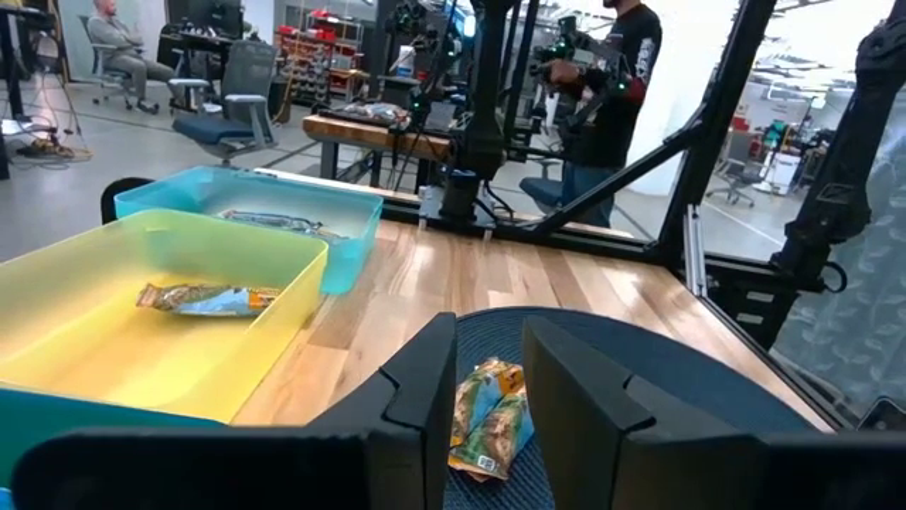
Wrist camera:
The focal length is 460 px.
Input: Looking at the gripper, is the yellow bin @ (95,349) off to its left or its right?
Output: left
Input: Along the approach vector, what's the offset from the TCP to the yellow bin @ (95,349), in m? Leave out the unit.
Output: 0.218
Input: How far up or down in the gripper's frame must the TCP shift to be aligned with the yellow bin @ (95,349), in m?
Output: down 0.136
